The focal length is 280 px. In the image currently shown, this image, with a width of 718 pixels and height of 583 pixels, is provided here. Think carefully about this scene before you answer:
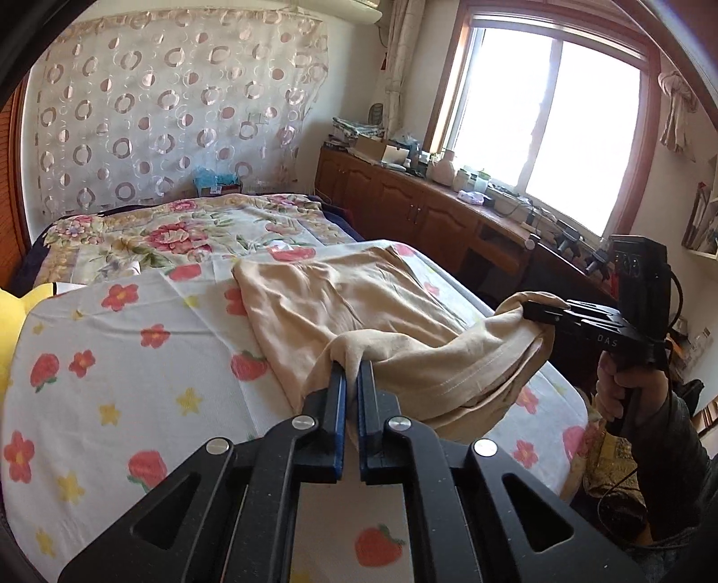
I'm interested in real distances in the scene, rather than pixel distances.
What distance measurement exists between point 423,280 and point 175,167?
5.985 ft

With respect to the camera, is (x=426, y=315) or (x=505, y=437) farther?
(x=426, y=315)

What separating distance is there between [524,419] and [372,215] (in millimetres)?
1620

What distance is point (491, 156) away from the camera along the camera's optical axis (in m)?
1.421

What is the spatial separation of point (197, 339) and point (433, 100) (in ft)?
6.685

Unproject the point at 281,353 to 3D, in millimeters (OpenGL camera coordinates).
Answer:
(-62, -45, -234)

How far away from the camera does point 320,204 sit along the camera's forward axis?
132.6cm

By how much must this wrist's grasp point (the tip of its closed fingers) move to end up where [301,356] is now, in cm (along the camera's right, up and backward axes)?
(-4.3, -1.2, -10.3)

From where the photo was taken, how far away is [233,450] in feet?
0.208

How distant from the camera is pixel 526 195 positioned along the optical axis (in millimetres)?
1306

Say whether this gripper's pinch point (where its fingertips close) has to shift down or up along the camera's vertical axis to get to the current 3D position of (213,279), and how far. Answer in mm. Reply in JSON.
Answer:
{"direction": "up", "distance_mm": 63}

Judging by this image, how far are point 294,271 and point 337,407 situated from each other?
10.23 inches

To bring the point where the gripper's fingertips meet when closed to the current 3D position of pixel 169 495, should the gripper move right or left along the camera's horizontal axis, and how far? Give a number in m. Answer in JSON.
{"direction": "left", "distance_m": 0.044}

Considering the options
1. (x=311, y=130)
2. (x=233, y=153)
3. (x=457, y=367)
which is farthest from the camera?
(x=311, y=130)

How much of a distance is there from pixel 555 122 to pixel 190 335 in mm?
1864

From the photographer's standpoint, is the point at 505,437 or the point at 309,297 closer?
the point at 505,437

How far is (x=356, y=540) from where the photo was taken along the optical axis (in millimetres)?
131

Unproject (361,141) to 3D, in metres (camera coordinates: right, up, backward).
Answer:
(0.062, 1.103, -1.673)

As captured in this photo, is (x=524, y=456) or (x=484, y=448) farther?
(x=524, y=456)

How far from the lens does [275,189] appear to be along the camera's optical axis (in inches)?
74.28

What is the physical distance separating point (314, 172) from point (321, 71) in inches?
33.74

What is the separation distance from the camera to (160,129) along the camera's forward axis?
1.178 meters

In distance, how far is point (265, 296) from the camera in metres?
0.285

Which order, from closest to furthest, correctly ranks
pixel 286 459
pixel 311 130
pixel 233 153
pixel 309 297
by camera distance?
pixel 286 459 < pixel 309 297 < pixel 233 153 < pixel 311 130

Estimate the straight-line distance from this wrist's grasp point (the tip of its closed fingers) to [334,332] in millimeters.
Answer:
136

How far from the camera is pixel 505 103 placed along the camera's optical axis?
3.955 feet

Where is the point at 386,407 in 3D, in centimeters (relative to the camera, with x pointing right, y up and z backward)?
(1.2, -3.6, -8.9)
